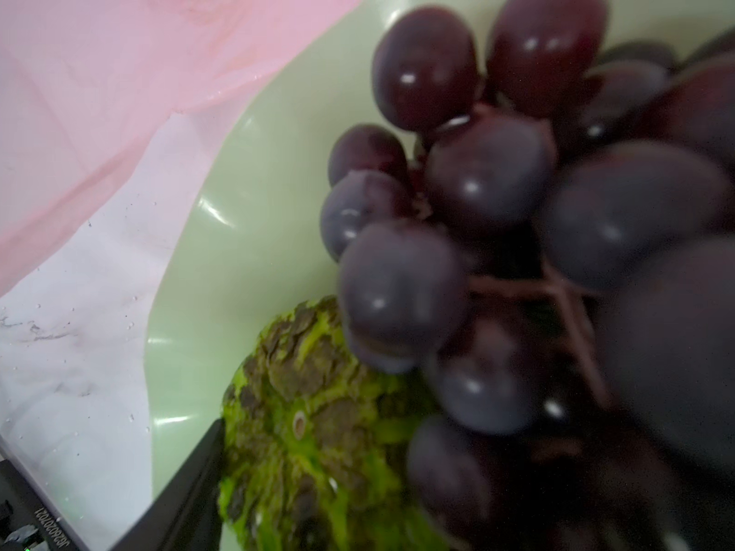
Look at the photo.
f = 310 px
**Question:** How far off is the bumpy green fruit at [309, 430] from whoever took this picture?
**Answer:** 7.2 centimetres

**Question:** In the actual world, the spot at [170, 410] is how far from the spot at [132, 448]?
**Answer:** 14.0 centimetres

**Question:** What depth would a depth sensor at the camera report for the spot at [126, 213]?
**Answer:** 19.6 centimetres

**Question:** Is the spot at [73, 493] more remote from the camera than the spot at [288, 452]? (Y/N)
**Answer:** Y

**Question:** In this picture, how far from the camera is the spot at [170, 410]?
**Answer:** 10.3 centimetres

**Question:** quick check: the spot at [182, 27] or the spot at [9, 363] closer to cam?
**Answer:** the spot at [182, 27]

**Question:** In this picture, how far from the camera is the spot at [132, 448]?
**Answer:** 19.2 centimetres

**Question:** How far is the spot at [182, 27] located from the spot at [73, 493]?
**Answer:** 32.3 centimetres

